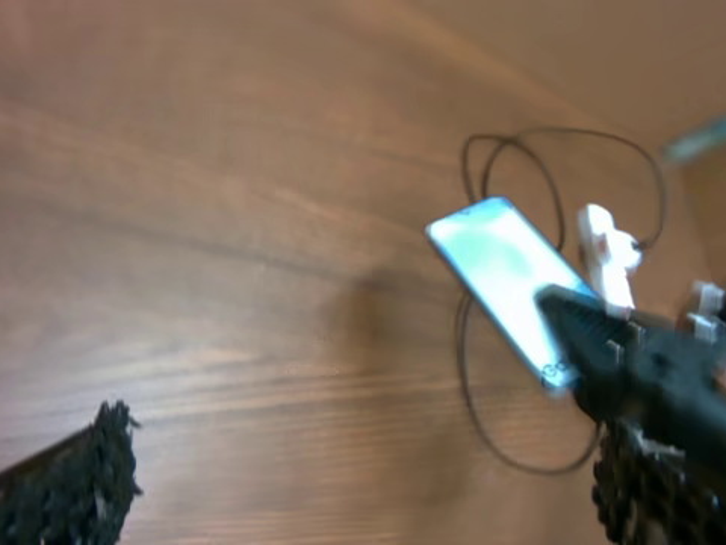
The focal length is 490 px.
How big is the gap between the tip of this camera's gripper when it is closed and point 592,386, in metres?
0.247

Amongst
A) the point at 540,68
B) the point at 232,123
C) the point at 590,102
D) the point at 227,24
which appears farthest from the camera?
the point at 590,102

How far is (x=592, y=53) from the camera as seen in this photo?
2.538 ft

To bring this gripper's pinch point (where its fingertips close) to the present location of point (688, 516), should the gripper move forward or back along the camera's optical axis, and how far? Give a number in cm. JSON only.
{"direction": "back", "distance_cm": 2.4}

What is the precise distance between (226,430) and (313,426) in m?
0.074

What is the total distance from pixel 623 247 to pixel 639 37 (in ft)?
1.100

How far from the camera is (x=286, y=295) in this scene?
17.00 inches

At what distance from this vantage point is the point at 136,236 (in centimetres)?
37.5

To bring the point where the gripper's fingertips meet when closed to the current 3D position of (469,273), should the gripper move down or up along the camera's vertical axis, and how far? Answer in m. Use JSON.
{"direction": "up", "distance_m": 0.033}

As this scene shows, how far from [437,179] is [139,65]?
13.22 inches

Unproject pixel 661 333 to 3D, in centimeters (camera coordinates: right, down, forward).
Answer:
(18.8, 3.9, 30.4)

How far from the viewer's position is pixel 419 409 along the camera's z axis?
0.476 meters

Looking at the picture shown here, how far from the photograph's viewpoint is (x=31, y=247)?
334 millimetres

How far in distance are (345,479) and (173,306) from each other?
199mm

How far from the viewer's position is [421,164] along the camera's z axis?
0.586 m

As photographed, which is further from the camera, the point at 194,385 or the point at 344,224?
the point at 344,224

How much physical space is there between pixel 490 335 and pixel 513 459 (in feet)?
0.446

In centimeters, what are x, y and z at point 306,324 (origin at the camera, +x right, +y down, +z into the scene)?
(-5.0, 4.6, 43.4)

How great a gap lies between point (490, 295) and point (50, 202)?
0.318 metres

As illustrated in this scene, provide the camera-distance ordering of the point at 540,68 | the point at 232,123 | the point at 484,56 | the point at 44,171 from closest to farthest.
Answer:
the point at 44,171
the point at 232,123
the point at 484,56
the point at 540,68

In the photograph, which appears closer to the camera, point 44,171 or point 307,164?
point 44,171

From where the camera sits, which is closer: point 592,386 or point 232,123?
point 592,386

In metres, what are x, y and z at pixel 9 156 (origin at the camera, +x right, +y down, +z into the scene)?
(-0.245, -0.080, 0.343)

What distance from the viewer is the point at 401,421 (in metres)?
0.460

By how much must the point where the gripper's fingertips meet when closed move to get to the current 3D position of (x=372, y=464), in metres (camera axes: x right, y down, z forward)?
(0.008, 0.134, 0.334)

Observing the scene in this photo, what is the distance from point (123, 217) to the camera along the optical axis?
0.374m

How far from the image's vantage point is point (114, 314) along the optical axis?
0.351 metres
